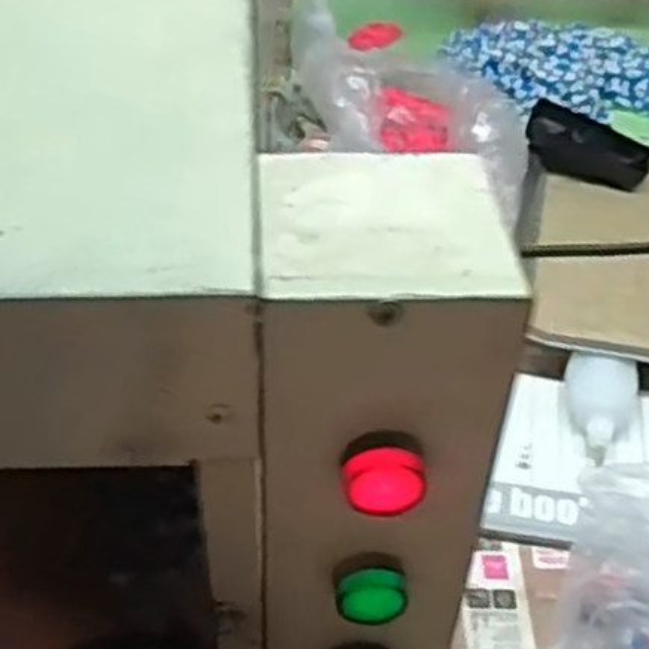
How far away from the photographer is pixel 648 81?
943 mm

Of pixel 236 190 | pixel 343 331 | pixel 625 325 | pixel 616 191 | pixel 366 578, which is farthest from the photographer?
pixel 616 191

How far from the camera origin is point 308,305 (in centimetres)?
28.5

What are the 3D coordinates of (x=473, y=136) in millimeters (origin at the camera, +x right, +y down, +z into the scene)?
(113, -140, 756)

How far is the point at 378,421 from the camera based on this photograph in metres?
0.319

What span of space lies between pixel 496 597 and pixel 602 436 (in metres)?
0.131

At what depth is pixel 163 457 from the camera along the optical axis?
32.3 cm

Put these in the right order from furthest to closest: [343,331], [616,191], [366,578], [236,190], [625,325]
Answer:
[616,191], [625,325], [366,578], [236,190], [343,331]

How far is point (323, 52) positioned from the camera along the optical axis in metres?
0.847

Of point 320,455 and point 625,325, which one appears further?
point 625,325

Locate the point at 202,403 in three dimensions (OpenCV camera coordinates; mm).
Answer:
(-39, 25, 311)

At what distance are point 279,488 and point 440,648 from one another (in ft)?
0.428

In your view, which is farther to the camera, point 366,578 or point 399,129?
point 399,129

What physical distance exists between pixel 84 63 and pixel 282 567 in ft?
0.689

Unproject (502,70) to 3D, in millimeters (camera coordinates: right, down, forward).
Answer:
(164, -232, 932)

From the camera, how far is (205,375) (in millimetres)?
306

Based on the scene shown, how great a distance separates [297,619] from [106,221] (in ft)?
0.592

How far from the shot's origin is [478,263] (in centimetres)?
29.8

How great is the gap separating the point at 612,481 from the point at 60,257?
0.318 meters

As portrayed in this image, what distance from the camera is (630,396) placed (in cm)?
62.4

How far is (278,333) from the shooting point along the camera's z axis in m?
0.289

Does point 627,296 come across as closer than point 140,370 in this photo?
No

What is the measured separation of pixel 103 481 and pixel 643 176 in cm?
55.1
